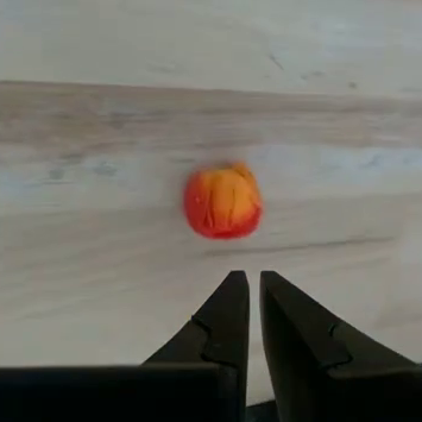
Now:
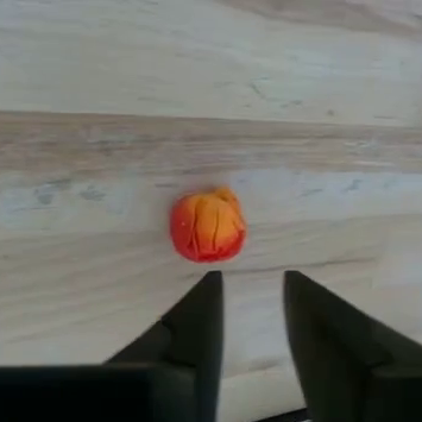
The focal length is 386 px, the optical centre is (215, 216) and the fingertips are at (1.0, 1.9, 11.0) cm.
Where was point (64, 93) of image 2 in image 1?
[75, 63]
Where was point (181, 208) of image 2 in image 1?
[195, 184]
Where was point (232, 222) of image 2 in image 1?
[249, 199]
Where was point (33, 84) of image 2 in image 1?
[43, 54]
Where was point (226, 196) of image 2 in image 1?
[243, 172]
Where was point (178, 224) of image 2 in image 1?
[193, 200]
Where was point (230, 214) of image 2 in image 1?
[246, 191]
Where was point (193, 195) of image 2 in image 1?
[208, 171]
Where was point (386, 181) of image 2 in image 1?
[408, 157]
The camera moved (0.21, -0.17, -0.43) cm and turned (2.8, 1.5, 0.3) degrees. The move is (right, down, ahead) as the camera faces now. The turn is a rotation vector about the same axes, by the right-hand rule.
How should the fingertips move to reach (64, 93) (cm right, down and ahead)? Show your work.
Same point in image 1: (75, 63)
Lens distortion: small
Corrected for the turn = (75, 63) rotated by (-2.8, -1.5, -0.3) degrees = (65, 84)
Shift in y = 84 - 93 = -9 px, too small to triangulate
Depth by eye ~ 12.6 cm
Right of the camera = (x - centre x) * depth / focal length = (64 - 215) * 12.6 / 386 = -4.9 cm
Down from the camera = (y - centre y) * depth / focal length = (93 - 216) * 12.6 / 386 = -4.0 cm
Offset = (right, down, depth) - fingertips = (-4.9, -4.0, 12.6) - (1.0, 1.9, 11.0) = (-5.9, -5.9, 1.6) cm
Between the fingers? no
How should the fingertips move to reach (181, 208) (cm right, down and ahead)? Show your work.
Same point in image 1: (195, 184)
Lens distortion: small
Corrected for the turn = (195, 184) rotated by (-2.8, -1.5, -0.3) degrees = (185, 203)
Shift in y = 203 - 208 = -5 px, too small to triangulate
Depth by eye ~ 14.8 cm
Right of the camera = (x - centre x) * depth / focal length = (181 - 215) * 14.8 / 386 = -1.3 cm
Down from the camera = (y - centre y) * depth / focal length = (208 - 216) * 14.8 / 386 = -0.3 cm
Offset = (right, down, depth) - fingertips = (-1.3, -0.3, 14.8) - (1.0, 1.9, 11.0) = (-2.3, -2.2, 3.8) cm
Between the fingers? no
